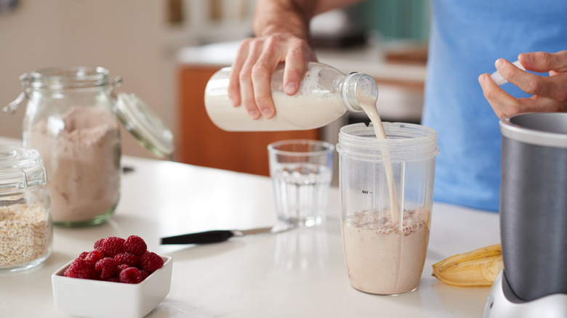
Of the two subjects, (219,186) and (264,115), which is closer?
(264,115)

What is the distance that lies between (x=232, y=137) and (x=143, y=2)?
1.31m

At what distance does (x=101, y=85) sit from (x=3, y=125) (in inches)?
85.8

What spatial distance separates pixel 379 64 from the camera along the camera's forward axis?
9.12 ft

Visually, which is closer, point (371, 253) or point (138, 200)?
point (371, 253)

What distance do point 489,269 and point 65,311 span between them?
54 centimetres

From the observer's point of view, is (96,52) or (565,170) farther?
(96,52)

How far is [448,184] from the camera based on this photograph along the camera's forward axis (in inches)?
54.6

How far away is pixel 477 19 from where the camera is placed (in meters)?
1.32

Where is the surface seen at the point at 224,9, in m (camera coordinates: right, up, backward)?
(-0.44, 1.14, -4.55)

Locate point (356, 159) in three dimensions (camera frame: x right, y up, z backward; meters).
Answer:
(0.09, 0.00, -0.76)

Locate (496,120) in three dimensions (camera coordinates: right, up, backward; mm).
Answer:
(471, 86, -1321)

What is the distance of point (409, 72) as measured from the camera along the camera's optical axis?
8.68ft

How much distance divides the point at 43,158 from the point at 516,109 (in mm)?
740

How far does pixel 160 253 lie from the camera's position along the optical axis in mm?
928

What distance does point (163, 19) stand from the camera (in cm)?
396

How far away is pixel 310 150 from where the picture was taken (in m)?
1.12

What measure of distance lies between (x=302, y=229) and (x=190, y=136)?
237cm

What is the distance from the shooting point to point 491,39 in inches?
51.6

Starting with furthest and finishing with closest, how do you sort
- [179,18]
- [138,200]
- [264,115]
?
1. [179,18]
2. [138,200]
3. [264,115]

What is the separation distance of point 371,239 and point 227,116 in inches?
13.9

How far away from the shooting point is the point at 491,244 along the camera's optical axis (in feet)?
3.18

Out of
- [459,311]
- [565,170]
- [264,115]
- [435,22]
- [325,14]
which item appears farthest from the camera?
[325,14]
